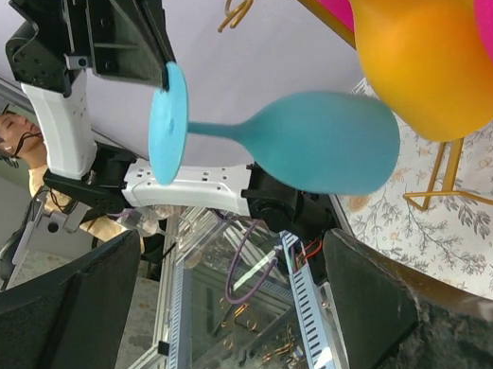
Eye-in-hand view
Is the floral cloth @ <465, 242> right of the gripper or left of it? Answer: Right.
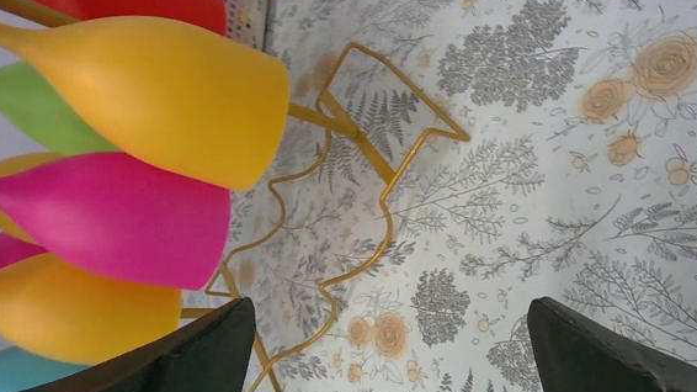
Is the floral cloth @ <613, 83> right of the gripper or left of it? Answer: Right.
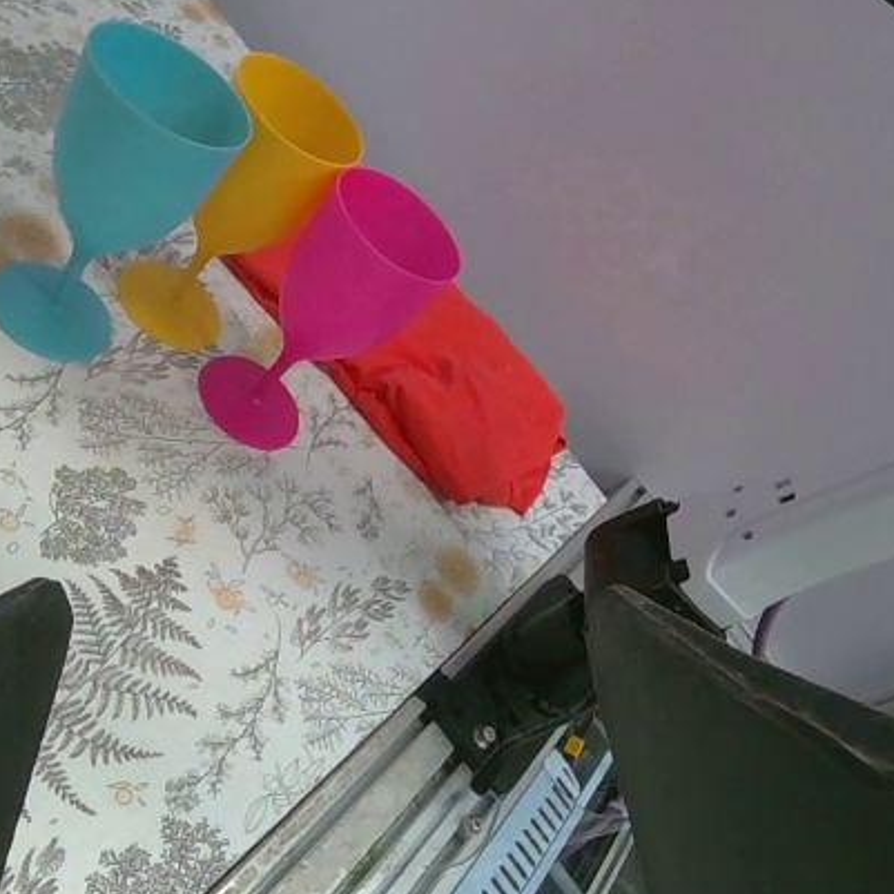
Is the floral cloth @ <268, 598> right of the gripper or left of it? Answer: Left.
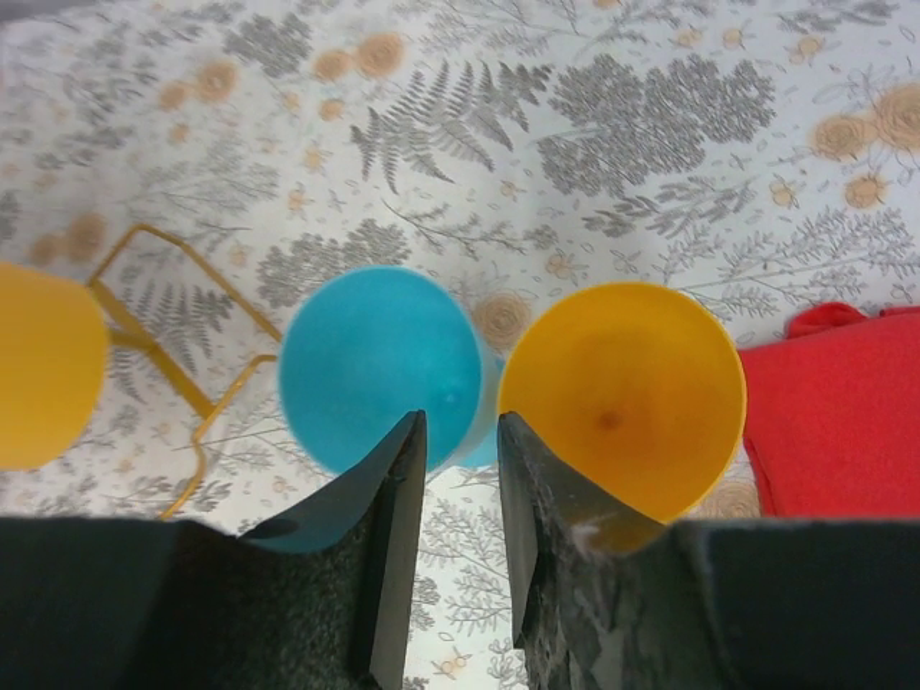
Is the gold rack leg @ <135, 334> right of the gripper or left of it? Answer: Left.
